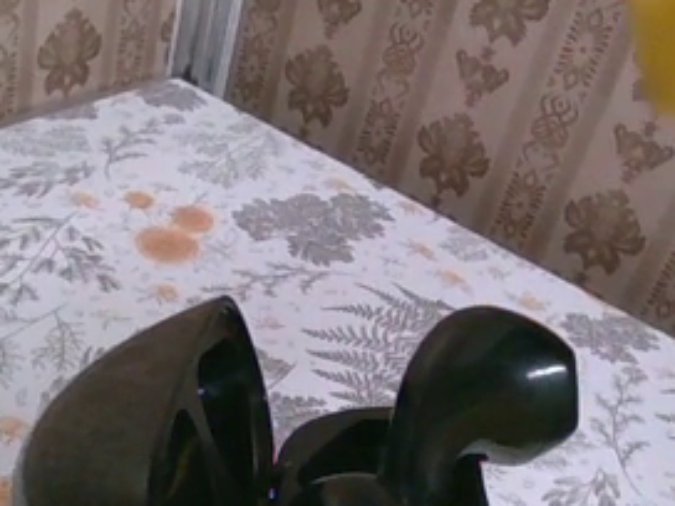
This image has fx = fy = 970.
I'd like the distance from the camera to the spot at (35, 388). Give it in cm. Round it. 49
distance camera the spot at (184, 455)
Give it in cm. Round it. 8
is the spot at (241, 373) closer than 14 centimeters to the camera Yes.
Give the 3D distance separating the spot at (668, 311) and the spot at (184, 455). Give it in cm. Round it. 73
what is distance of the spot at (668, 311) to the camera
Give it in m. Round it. 0.75
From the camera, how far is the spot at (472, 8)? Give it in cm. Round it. 77
